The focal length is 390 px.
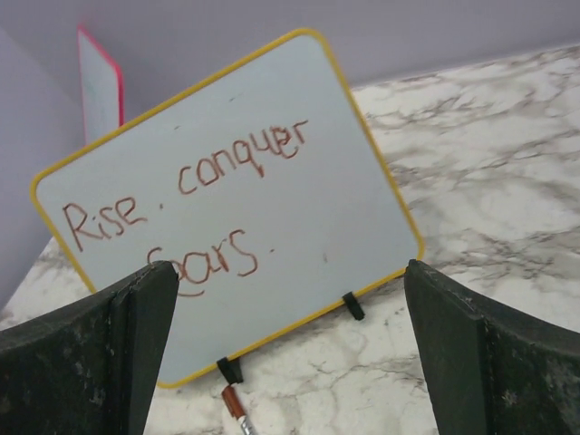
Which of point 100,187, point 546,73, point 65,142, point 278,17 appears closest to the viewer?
point 100,187

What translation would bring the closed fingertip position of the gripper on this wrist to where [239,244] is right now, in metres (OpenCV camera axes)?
(-0.054, 0.009, 0.276)

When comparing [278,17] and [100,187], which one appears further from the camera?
[278,17]

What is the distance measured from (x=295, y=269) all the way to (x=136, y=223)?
177 millimetres

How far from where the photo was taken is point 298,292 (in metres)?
0.433

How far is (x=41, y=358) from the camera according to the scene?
0.072m

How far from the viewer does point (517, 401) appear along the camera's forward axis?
0.084 meters

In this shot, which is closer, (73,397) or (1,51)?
(73,397)

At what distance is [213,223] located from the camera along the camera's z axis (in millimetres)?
422

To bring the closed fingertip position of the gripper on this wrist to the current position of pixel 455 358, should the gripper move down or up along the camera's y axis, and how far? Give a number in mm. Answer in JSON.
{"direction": "down", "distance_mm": 23}

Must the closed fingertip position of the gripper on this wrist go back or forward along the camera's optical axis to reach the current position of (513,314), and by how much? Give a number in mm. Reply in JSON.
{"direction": "back", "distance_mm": 55}

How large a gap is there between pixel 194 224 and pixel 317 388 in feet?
0.715

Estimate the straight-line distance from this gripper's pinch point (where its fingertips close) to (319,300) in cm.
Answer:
29.6

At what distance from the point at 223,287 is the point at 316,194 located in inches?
5.67

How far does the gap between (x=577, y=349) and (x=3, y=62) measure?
3.380 ft

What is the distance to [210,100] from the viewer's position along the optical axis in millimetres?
401

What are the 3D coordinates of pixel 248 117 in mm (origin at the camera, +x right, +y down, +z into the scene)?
(-42, -102, 404)

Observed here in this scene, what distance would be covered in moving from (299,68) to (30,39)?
72.7cm

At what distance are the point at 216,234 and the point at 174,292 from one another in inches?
11.07

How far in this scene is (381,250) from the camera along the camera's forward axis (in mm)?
424

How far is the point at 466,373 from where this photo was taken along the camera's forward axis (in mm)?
107

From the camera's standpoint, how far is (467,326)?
10.6 cm

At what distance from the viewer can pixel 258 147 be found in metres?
0.408

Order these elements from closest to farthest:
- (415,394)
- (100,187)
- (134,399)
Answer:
(134,399) → (415,394) → (100,187)

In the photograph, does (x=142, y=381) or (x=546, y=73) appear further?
(x=546, y=73)

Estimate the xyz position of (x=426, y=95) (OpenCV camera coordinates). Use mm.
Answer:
(223, -199, 635)

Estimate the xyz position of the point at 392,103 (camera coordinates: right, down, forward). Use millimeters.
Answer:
(173, -191, 655)
